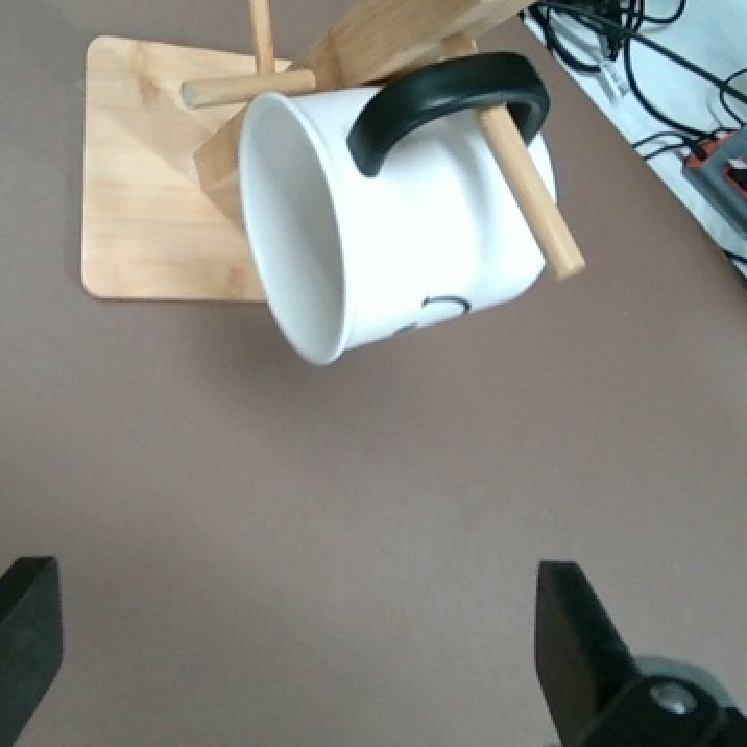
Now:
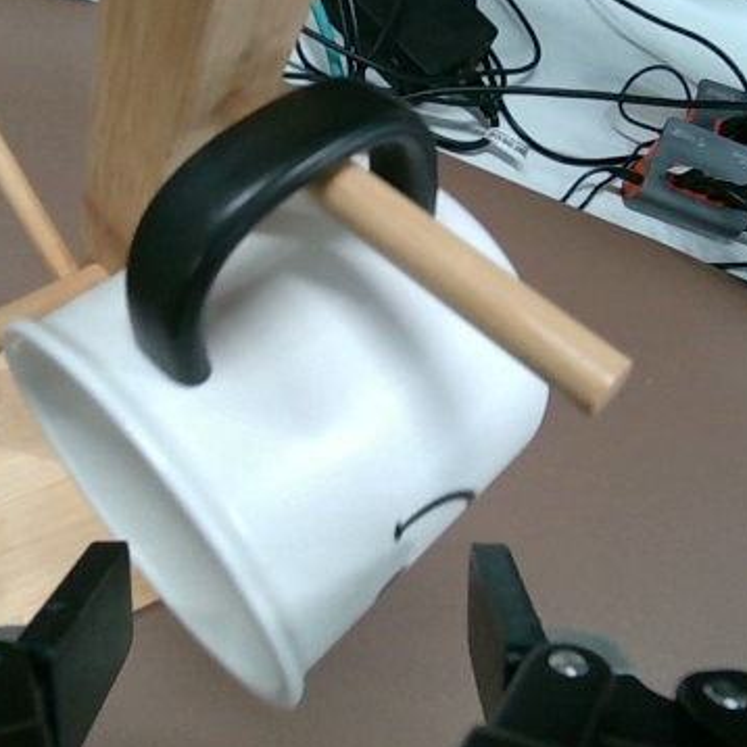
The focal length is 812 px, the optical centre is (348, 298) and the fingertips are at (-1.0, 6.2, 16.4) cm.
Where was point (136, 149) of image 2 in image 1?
[386, 32]
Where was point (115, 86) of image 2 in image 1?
out of view
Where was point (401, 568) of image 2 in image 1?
[414, 324]
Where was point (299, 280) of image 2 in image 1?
[442, 147]
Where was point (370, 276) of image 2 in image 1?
[481, 163]
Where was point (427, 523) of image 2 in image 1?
[439, 307]
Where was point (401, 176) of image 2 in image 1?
[522, 121]
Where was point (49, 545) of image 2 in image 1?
[151, 228]
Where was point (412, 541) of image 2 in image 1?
[427, 313]
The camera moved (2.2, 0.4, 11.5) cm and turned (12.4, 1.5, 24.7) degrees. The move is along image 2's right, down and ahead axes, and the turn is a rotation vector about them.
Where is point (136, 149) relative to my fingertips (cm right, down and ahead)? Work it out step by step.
Same point in image 1: (386, 32)
Lens distortion: small
Without the rotation = (386, 32) rotated by (-12.4, -1.5, -24.7) degrees = (291, 224)
Shift in x = 291 - 136 = 155 px
Pixels from centre = 291 - 348 = -57 px
Depth = (focal length · move right - pixels from centre · move ahead) / shift = (812 · 2.2 - (-57) · 11.5) / 155 = (1786.4 - (-655.5)) / 155 = 2441.9 / 155 = 15.8 cm
Right of the camera = (x - centre x) · depth / focal length = (136 - 348) · 15.8 / 812 = -4.1 cm
Down from the camera = (y - centre y) · depth / focal length = (149 - 298) · 15.8 / 812 = -2.9 cm
Offset = (right, down, depth) - fingertips = (-4.1, -2.9, 15.8) - (-1.0, 6.2, 16.4) = (-3.1, -9.1, -0.6) cm
Between the fingers? no
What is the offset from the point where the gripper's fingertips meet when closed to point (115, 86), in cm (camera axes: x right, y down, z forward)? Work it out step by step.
Same point in image 1: out of view, so can't triangulate
Depth ≈ 14.9 cm
Right of the camera = (x - centre x) · depth / focal length = (115 - 348) · 14.9 / 812 = -4.3 cm
Down from the camera = (y - centre y) · depth / focal length = (86 - 298) · 14.9 / 812 = -3.9 cm
Offset = (right, down, depth) - fingertips = (-4.3, -3.9, 14.9) - (-1.0, 6.2, 16.4) = (-3.3, -10.1, -1.5) cm
Between the fingers? no
